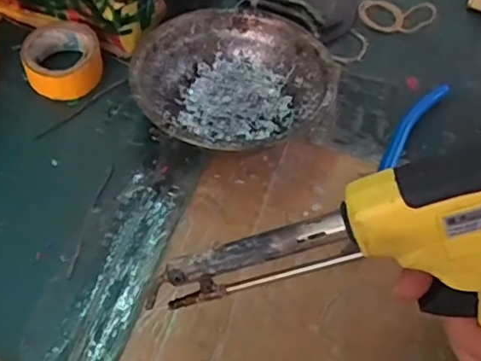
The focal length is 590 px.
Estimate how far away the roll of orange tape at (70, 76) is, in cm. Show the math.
Opposite edges: (21, 61), (102, 61)
Physical size ≈ 5.8 cm
Size in pixels = 102 − 21 = 81 px
Distance from the camera = focal length × physical size / size in pixels = 590 × 5.8 / 81 = 42.2 cm
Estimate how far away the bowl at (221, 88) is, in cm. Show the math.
Opposite edges: (129, 77), (339, 77)
Physical size ≈ 14.0 cm
Size in pixels = 339 − 129 = 210 px
Distance from the camera = focal length × physical size / size in pixels = 590 × 14.0 / 210 = 39.3 cm
